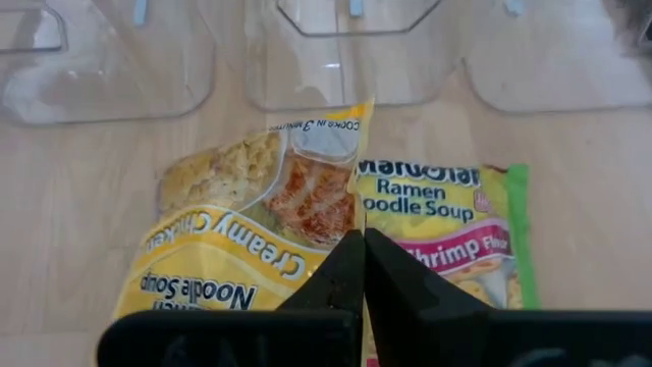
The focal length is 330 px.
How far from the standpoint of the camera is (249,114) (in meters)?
0.228

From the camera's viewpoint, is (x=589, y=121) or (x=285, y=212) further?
(x=589, y=121)

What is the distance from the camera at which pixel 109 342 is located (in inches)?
1.38

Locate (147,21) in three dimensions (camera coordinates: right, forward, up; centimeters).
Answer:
(-14.7, 26.4, 13.1)

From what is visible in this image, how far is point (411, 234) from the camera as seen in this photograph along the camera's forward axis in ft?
0.520

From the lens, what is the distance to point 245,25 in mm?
263

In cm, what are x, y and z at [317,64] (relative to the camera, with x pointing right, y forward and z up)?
(-0.8, 24.7, 8.9)

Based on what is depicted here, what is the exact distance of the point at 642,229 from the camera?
0.195 meters

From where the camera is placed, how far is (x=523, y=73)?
24.4cm

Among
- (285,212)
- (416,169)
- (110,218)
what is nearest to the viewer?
(285,212)

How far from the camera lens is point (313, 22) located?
265 mm

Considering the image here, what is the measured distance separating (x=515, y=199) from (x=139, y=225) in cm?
22.3

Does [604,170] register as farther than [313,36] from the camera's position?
No

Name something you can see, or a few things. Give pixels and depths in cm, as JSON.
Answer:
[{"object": "green-edged Shrimp packet", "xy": [448, 218], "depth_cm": 16.5}, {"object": "yellow Creamy Chicken packet", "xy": [239, 240], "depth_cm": 11.9}]

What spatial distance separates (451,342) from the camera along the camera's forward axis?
0.044 meters

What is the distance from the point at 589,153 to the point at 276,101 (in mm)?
215

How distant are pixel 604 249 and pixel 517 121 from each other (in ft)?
0.310

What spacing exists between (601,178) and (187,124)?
0.905 feet
